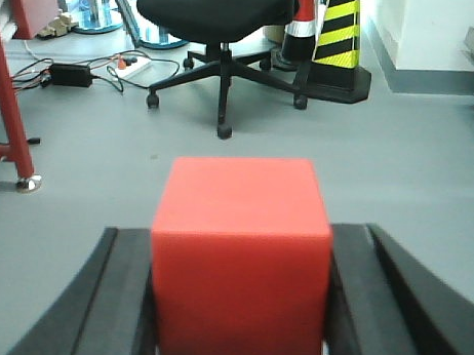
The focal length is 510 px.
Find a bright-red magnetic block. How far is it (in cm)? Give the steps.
Position in the image: (240, 233)
Opposite edges: (153, 262), (328, 266)
Apparent size = sqrt((328 - 153)^2 + (266 - 262)^2) = 175 px
Actual size: about 3.1 cm
Depth = focal length * actual size / apparent size = 510 * 3.1 / 175 = 9.0 cm
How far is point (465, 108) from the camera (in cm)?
212.1
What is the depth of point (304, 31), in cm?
239.2
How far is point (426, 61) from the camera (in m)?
2.152
